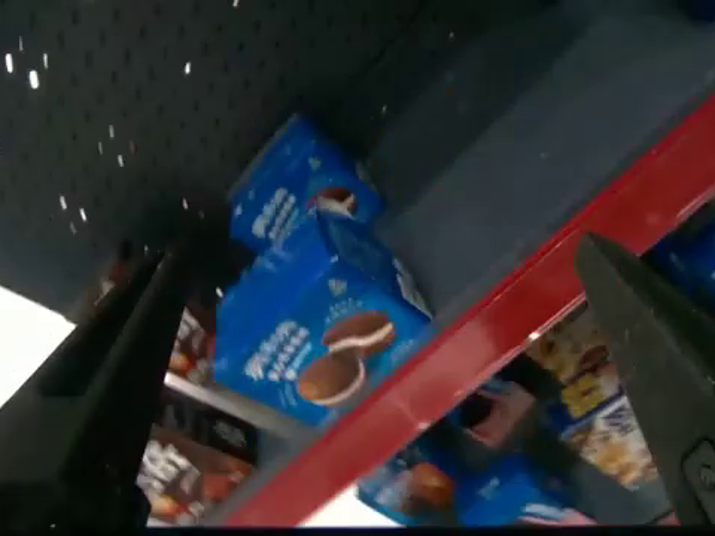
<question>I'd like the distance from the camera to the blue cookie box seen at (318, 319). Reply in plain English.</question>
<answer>27.9 centimetres from the camera.</answer>
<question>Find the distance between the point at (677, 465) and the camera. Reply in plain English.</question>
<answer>The camera is 8.7 centimetres from the point at (677, 465).</answer>
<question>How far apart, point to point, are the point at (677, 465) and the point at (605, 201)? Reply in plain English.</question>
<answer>The distance is about 21.2 centimetres.</answer>
